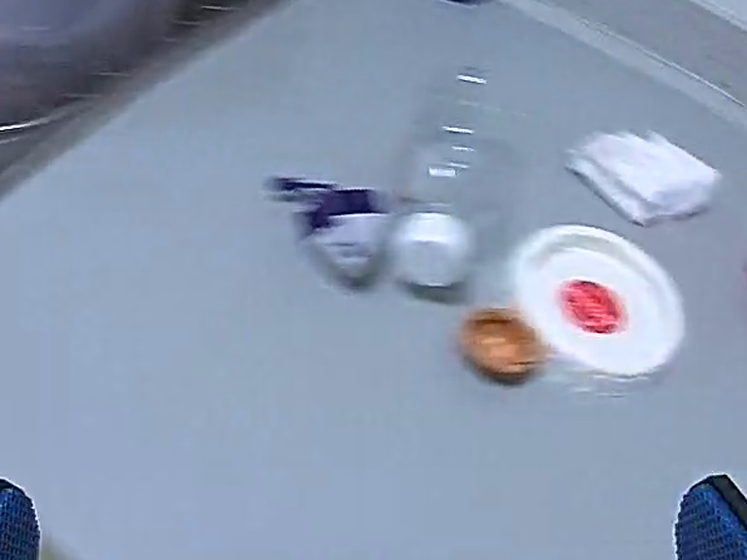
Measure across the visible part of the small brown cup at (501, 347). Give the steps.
Actual size: about 4.0 cm
Edge pixels: (467, 314), (530, 375)
Apparent size = sqrt((530 - 467)^2 + (375 - 314)^2) = 88 px
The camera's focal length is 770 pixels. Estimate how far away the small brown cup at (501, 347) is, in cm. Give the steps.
Depth = focal length * actual size / apparent size = 770 * 4.0 / 88 = 35.0 cm
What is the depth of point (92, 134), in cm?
40.2
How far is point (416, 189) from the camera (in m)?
0.417
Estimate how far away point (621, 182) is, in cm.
43.0
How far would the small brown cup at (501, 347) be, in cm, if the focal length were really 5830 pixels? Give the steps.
Depth = focal length * actual size / apparent size = 5830 * 4.0 / 88 = 265.0 cm
